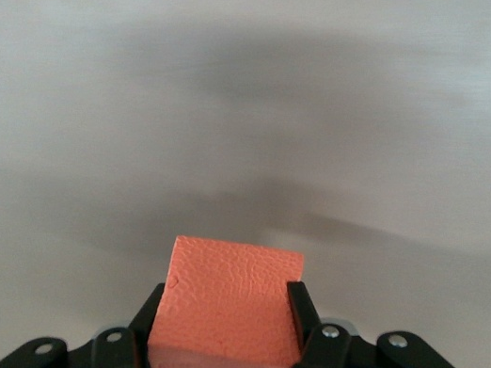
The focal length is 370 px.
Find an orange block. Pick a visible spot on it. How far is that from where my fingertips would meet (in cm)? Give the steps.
Where the fingertips would meet: at (231, 298), depth ≈ 16.4 cm
Orange block: at (222, 333), depth ≈ 12.6 cm
Forward = object depth - fingertip depth = 12.6 - 16.4 = -3.8 cm
Right of the fingertips ≈ -0.1 cm
Down from the fingertips ≈ -0.2 cm
Distance = sqrt(forward^2 + right^2 + down^2) = sqrt((-3.8)^2 + (-0.1)^2 + (-0.2)^2) = 3.8 cm
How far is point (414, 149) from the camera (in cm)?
20.7
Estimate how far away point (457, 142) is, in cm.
19.9
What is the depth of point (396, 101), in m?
0.20
